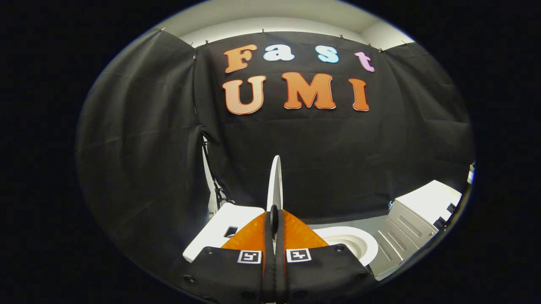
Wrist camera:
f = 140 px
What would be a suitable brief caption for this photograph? Gripper view facing "Fast UMI" lettering
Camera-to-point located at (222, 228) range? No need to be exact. 38 cm
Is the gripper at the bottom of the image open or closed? The gripper appears to be closed.
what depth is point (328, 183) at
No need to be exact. 114 cm
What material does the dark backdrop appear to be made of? Black cloth
